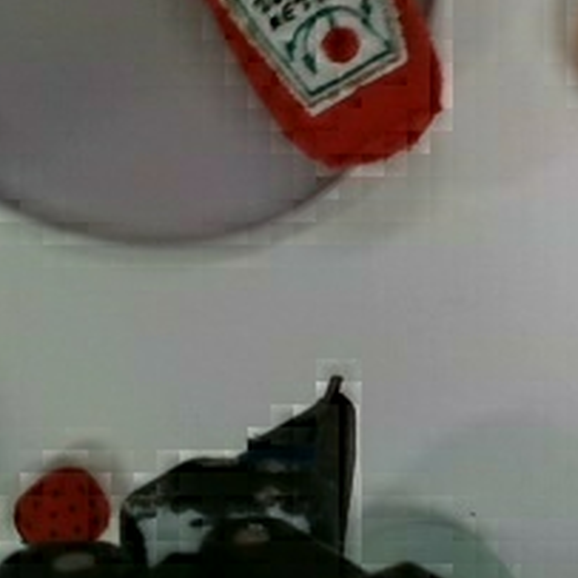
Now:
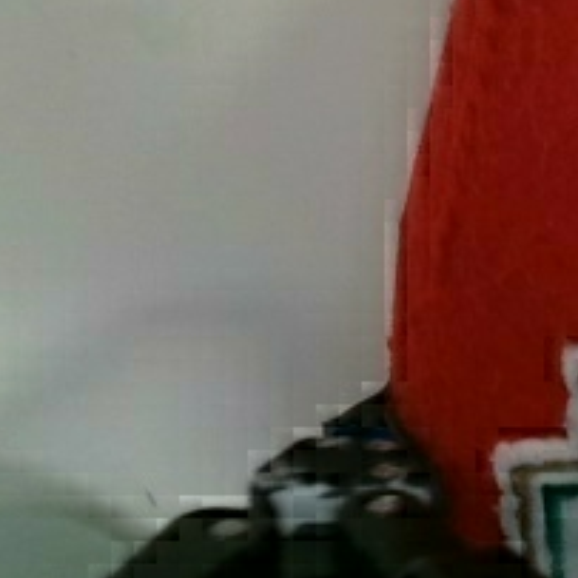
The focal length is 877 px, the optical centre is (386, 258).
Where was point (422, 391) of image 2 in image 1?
moved
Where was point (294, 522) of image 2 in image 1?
on the gripper
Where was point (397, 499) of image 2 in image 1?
on the gripper
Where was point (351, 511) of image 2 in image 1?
on the gripper
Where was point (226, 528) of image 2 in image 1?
on the gripper
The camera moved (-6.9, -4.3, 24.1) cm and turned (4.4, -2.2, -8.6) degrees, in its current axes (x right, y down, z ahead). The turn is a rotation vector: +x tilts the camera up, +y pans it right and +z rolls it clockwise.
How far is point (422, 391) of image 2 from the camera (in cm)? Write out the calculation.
Match in image 1: it moved, so can't triangulate
Estimated depth ≈ 13.5 cm
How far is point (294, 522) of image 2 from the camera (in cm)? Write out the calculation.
Match in image 1: it moves with the camera, so can't triangulate
Estimated depth ≈ 10.8 cm
